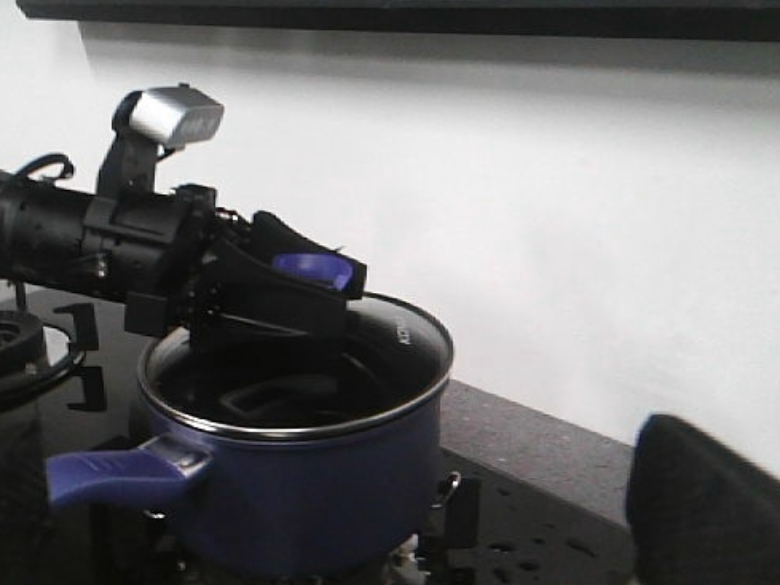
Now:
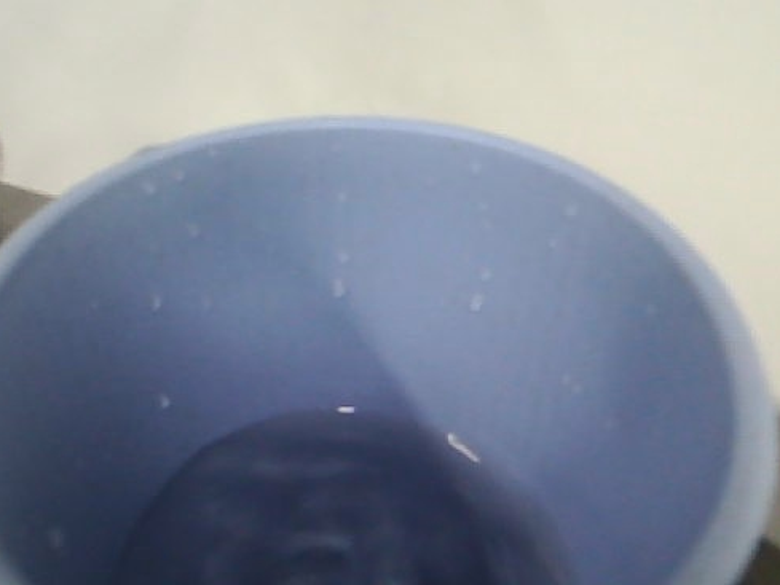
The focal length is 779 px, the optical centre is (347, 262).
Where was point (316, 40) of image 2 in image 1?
[620, 254]
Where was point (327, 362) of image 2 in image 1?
hidden
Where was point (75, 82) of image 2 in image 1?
[431, 275]
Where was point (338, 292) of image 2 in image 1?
hidden
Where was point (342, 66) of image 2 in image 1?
[640, 273]
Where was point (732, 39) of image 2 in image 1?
out of view
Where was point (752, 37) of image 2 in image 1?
out of view
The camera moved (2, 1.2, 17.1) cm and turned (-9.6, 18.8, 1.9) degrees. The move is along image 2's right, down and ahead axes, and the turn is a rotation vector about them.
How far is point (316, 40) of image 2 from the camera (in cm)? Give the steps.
In image 1: (620, 254)
Lens distortion: small
Without the rotation = (620, 254) rotated by (9.6, -18.8, -1.9) degrees = (353, 120)
Shift in y = 120 - 40 = 80 px
Pixels from centre = 120 - 262 = -142 px
Depth = (focal length * move down - pixels from centre * move ahead) / shift = (779 * 1.2 - (-142) * 17.1) / 80 = (934.8 - (-2428.2)) / 80 = 3363 / 80 = 42.0 cm
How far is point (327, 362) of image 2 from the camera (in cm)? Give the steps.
In image 1: hidden, so can't triangulate
Depth by eye ≈ 13.4 cm
